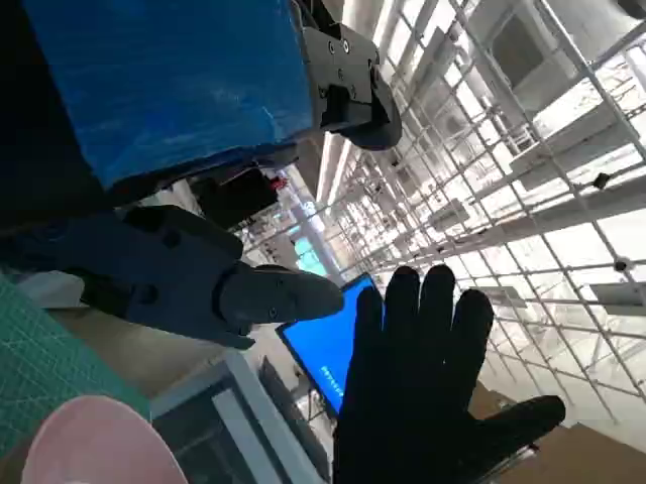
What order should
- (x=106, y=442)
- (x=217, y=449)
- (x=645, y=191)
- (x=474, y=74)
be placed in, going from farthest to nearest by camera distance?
(x=474, y=74) → (x=645, y=191) → (x=217, y=449) → (x=106, y=442)

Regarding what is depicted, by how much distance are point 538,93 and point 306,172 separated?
2782 millimetres

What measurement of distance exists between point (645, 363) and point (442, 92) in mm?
2996

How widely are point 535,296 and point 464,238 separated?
1053 mm

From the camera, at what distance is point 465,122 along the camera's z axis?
3899mm

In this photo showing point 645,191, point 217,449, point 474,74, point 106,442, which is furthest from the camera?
point 474,74

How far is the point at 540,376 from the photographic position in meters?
4.62

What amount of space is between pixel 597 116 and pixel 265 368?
2.70 metres

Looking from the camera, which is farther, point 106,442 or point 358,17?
point 358,17

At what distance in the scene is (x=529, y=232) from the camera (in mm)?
3758

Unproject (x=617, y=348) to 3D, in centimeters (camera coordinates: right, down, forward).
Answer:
(260.9, 91.7, 345.8)

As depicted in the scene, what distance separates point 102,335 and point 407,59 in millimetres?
3904

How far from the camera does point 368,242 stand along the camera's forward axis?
224.33 inches

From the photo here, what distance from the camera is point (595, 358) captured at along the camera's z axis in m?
3.75

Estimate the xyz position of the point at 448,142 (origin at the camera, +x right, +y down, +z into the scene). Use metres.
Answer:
(1.382, -1.111, 4.297)

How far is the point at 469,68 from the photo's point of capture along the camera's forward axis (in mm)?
3402

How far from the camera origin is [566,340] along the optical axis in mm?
4024

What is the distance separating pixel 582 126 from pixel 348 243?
3317 millimetres

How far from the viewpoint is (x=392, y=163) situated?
5635 millimetres

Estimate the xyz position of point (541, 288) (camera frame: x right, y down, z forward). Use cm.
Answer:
(234.2, 47.2, 418.8)

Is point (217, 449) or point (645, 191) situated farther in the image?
point (645, 191)

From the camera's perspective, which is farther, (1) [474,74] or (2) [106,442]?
(1) [474,74]

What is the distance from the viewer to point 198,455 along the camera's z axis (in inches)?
40.07
